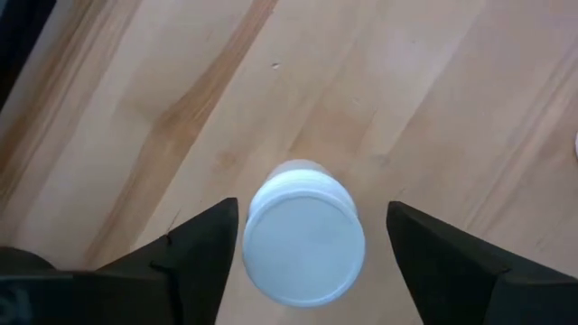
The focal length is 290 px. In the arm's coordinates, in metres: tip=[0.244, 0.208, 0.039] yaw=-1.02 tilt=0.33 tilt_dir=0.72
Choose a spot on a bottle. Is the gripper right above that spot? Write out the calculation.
Bottle: at (305, 243)
Spot straight below the gripper: (317, 216)
Gap right in the picture ≈ -0.004 m
Gap up in the picture ≈ -0.003 m
Picture right, in the arm's axes = (cos(yaw), sin(yaw)) = (cos(-1.02), sin(-1.02)) = (0.523, -0.852)
Picture up, in the arm's axes = (-sin(yaw), cos(yaw)) = (0.852, 0.523)
Move = gap right × picture right + gap up × picture up = -0.004 × (0.523, -0.852) + (-0.003) × (0.852, 0.523) = (-0.005, 0.002) m
Target = tip + move = (0.244, 0.208) + (-0.005, 0.002) = (0.239, 0.210) m
Distance to move = √((-0.005)² + 0.002²) = 0.005 m
Lined up (within 0.02 m)? 0.005 < 0.02, so yes
